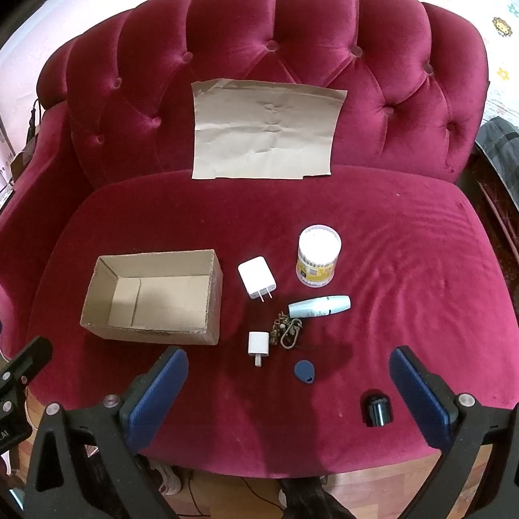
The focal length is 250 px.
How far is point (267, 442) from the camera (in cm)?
26.5
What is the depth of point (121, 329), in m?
0.26
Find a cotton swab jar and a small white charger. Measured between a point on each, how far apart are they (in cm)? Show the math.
Cotton swab jar: at (319, 242), depth ≈ 31.5 cm
Small white charger: at (255, 274), depth ≈ 35.1 cm
Difference across the image ≈ 9.8 cm
Depth difference = 35.1 - 31.5 = 3.6 cm
Straight-line distance = √(difference across the image² + depth difference²) = √(9.8² + 3.6²) = 10.4 cm
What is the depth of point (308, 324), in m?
0.34
